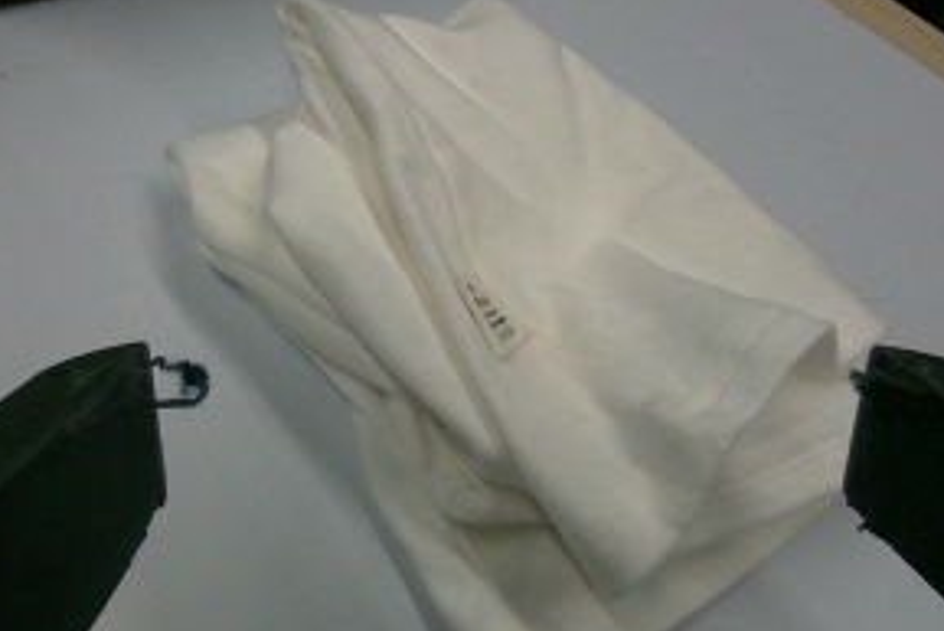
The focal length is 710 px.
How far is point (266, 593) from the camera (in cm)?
16.3
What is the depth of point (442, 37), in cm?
22.2
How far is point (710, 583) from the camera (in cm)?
17.4
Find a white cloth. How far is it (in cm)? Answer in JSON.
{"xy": [605, 433], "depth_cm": 15.4}
